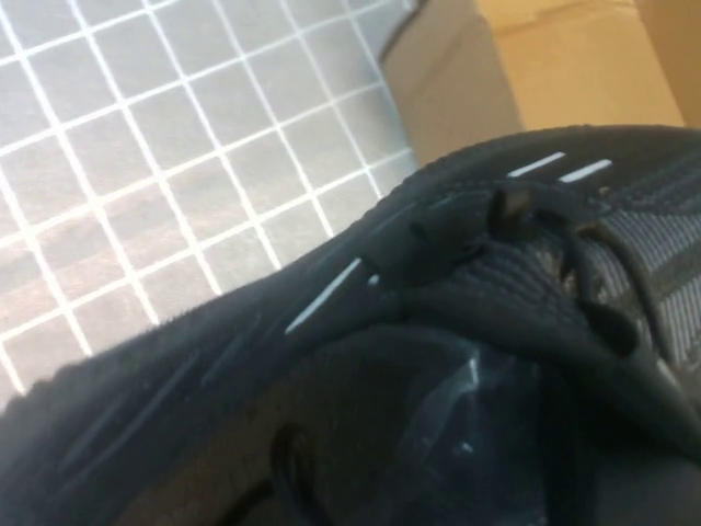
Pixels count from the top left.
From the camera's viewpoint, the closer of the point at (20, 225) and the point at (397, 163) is the point at (20, 225).
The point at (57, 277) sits 372 mm from the camera.
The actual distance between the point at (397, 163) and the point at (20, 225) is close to 227 mm.
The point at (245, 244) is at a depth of 399 mm.
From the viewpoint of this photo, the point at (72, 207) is 379 mm away.
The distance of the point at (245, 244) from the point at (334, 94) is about 114 mm.
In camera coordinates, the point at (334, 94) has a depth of 424 mm.
